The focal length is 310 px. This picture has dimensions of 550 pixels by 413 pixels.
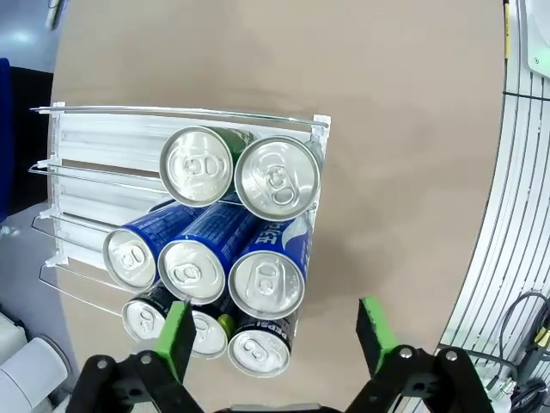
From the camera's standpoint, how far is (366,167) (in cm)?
31.2

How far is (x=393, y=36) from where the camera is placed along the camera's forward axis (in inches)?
10.82

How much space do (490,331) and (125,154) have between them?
69.1 cm

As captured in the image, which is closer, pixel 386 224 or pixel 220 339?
pixel 220 339

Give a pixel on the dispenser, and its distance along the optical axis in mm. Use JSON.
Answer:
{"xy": [112, 131], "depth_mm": 337}

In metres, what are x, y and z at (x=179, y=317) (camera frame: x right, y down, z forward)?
(-0.042, 0.047, 0.124)

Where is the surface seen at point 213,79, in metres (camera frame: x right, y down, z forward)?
(-0.068, -0.140, 0.312)

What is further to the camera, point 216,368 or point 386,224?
point 216,368

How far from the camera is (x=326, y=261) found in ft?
1.123

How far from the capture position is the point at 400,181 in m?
0.310

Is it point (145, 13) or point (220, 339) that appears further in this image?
point (145, 13)

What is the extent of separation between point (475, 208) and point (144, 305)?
1.177 ft

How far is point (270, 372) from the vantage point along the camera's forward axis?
24.0 centimetres

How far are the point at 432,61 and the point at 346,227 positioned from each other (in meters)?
0.207

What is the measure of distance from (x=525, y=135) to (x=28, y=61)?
7.263 ft

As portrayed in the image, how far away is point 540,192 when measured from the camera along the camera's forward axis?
0.400 metres

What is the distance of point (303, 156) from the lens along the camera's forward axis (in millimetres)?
181

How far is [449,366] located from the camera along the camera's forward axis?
0.081 metres
